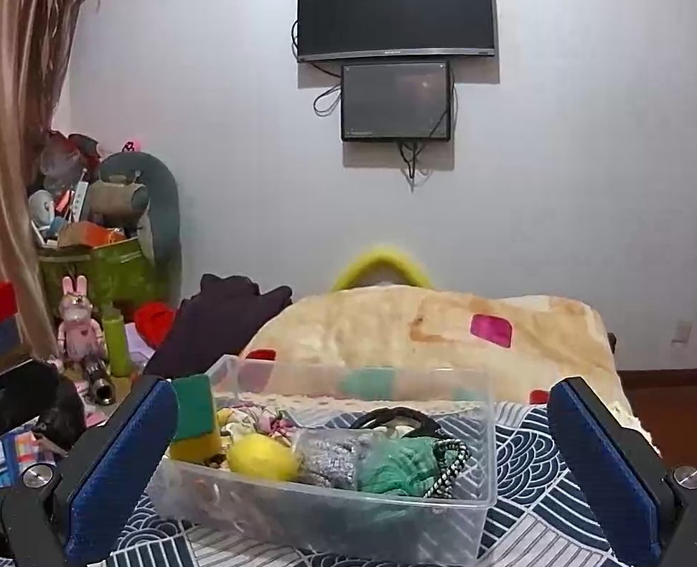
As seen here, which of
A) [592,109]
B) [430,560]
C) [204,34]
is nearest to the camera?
[430,560]

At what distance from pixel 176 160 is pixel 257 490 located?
5.990ft

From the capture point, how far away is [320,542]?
0.269 meters

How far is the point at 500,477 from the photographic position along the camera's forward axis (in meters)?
0.324

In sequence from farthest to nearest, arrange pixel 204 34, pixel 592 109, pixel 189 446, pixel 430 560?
pixel 204 34
pixel 592 109
pixel 189 446
pixel 430 560

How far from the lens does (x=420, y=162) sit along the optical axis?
1572 mm

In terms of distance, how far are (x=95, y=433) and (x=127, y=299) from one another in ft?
5.741

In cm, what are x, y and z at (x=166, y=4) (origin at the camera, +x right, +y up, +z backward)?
(-85.0, 125.9, -161.9)

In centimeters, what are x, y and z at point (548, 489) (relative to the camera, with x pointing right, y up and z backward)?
(14.9, -15.8, -28.7)

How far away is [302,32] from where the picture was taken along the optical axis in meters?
1.471

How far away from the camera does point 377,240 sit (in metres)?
1.694

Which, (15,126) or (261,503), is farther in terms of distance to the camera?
(15,126)

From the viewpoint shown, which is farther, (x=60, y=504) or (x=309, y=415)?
(x=309, y=415)

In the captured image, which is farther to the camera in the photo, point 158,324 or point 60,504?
point 158,324

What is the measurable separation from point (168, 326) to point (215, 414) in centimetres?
96.3

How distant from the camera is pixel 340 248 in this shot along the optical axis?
1.740 m

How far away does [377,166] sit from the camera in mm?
1614

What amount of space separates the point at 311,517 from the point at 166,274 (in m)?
1.799

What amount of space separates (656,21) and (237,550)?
6.388 ft

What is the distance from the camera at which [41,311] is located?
5.118 ft

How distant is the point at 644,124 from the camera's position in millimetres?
1309

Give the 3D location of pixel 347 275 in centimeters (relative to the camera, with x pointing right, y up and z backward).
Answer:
(-0.3, 3.1, -173.0)

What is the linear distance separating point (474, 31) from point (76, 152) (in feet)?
5.826
